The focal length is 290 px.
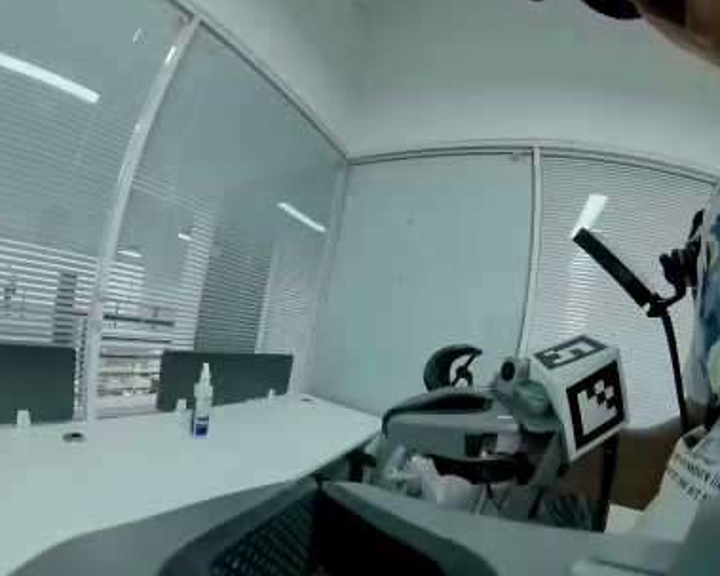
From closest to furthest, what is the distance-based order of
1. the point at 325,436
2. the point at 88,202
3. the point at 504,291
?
the point at 88,202 < the point at 325,436 < the point at 504,291

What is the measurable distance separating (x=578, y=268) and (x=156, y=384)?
1.953 meters

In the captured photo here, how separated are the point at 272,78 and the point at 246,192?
24.88 inches

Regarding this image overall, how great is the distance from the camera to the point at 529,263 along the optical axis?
4.637ft

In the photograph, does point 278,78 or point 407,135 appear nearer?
point 278,78

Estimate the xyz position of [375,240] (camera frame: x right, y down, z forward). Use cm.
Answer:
(9.5, -29.3, 179.1)

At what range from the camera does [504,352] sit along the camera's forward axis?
1.360m

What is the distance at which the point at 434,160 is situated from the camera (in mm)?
1753

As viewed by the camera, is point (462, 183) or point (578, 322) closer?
point (578, 322)

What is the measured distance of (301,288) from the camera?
5.389 ft

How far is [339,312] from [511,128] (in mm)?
1547

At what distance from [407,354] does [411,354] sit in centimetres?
2.1

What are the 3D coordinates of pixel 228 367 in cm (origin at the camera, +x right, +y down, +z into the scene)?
(-58.0, 34.5, 114.7)

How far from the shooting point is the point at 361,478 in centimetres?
116.1

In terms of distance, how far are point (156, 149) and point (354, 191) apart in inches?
50.60

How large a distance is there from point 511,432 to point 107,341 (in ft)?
3.491

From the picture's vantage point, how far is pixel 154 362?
2.811 feet

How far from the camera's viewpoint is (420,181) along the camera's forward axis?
69.20 inches

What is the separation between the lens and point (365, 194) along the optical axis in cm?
189.2

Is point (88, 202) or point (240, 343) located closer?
point (88, 202)

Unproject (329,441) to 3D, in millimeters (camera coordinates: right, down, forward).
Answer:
(-109, 609, 1025)

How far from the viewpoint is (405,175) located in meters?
1.806

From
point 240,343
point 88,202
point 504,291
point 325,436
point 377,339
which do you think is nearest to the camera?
point 88,202
